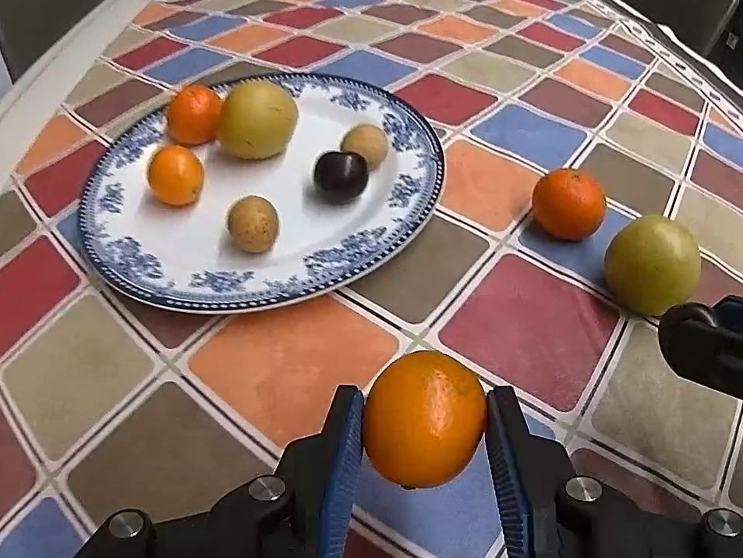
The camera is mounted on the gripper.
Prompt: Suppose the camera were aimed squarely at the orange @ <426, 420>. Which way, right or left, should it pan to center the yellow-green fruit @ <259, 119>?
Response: left

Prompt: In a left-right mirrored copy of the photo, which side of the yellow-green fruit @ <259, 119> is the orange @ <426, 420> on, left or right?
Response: left

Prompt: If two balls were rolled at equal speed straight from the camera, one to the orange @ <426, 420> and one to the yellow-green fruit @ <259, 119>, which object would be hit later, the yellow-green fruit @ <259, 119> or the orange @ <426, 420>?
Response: the yellow-green fruit

